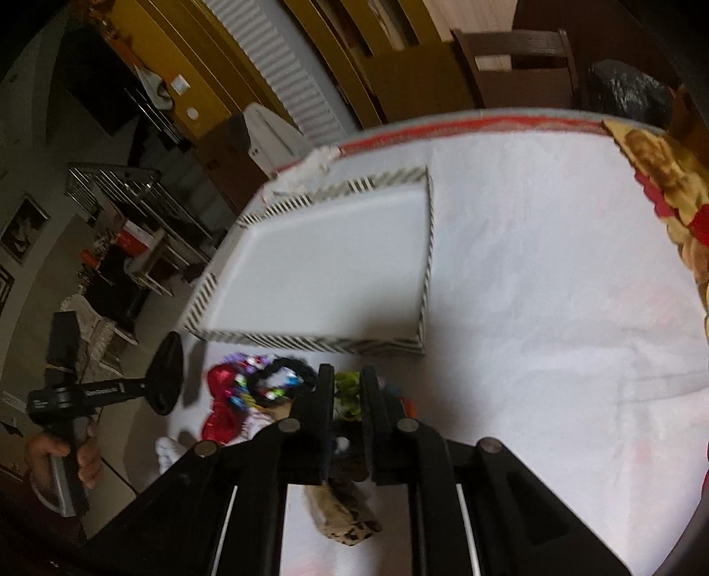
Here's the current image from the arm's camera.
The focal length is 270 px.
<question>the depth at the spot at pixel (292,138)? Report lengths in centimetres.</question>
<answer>91 cm</answer>
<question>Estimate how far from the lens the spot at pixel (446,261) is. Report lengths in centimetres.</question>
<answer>25 cm</answer>
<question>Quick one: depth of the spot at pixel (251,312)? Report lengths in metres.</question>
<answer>0.35 m</answer>
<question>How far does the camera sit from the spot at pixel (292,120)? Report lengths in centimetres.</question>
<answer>99 cm</answer>
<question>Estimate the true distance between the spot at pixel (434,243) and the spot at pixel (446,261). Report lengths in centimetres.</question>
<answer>3 cm</answer>
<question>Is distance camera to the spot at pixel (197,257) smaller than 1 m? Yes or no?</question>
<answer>no</answer>
